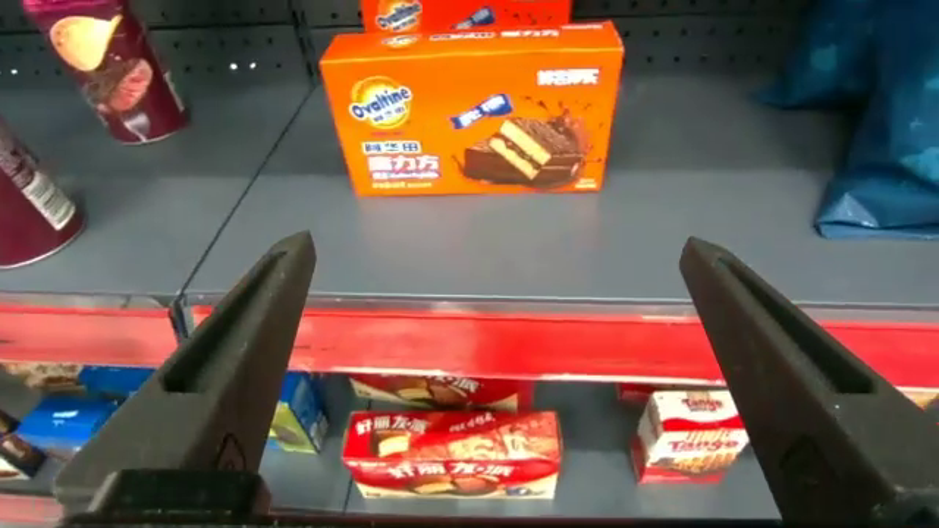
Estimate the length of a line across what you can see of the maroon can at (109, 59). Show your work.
Real size ≈ 6.3 cm
Edge pixels: (78, 81), (144, 35)
Size in the image = sqrt((144 - 78)^2 + (81 - 35)^2) = 80 px
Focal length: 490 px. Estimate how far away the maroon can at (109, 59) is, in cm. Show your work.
Depth = focal length * real size / size in the image = 490 * 6.3 / 80 = 38.6 cm
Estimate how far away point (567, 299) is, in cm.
27.4
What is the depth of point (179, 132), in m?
0.42
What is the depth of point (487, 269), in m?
0.29
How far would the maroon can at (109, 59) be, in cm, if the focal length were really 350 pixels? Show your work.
Depth = focal length * real size / size in the image = 350 * 6.3 / 80 = 27.6 cm
